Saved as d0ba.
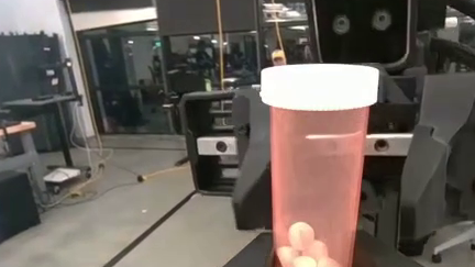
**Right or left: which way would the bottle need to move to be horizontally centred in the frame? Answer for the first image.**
Left

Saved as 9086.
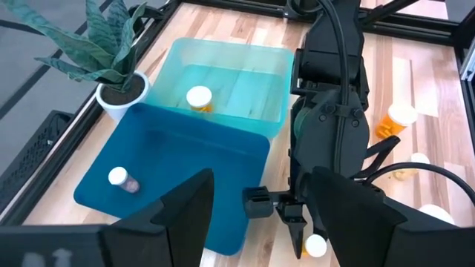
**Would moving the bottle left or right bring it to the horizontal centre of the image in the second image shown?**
Right

